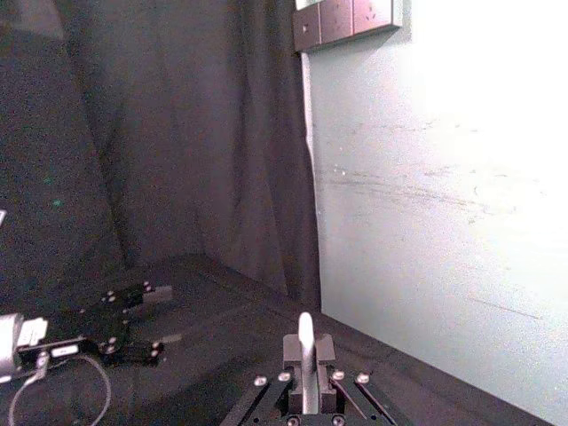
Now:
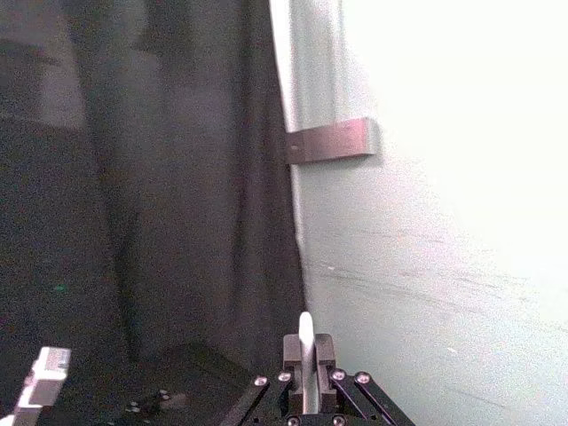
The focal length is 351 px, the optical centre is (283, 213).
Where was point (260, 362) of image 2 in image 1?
[266, 275]
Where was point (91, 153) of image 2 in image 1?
[59, 24]
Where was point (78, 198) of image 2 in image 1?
[50, 81]
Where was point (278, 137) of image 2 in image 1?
[285, 19]
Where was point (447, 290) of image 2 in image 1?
[479, 189]
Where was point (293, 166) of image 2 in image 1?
[302, 53]
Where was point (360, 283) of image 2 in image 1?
[376, 188]
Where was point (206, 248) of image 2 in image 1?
[204, 149]
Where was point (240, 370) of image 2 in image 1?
[242, 279]
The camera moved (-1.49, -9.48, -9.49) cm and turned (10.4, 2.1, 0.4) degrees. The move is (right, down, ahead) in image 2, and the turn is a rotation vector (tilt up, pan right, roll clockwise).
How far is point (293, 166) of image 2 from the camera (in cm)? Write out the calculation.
In image 1: (302, 53)
Lens distortion: small
With the camera's turn undone = (302, 53) rotated by (-10.4, -2.1, -0.4) degrees = (287, 125)
Parallax in y = 125 - 166 = -41 px
Pixels from centre = 125 - 213 = -88 px
Depth = (focal length * move down - pixels from centre * move ahead) / parallax = (351 * (-9.48) - (-88) * (-9.49)) / (-41) = (-3327.48 - 835.12) / (-41) = -4162.6 / (-41) = 101.5 cm
